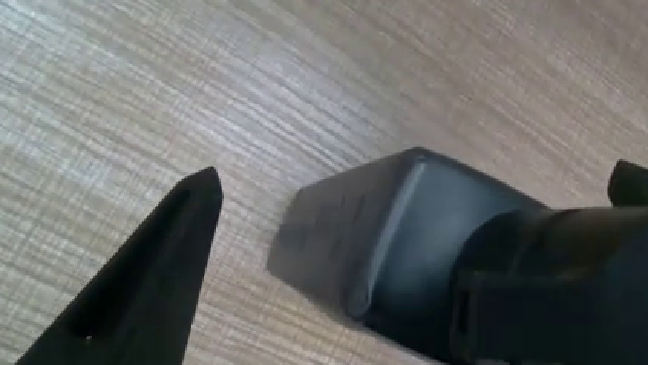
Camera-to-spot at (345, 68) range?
0.193m
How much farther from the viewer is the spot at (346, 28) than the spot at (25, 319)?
0.032m
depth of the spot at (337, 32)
0.193m
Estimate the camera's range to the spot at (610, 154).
0.224m
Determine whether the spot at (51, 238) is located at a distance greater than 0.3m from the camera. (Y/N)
N
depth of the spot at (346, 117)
0.193m
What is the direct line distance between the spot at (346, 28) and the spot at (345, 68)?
0.015m
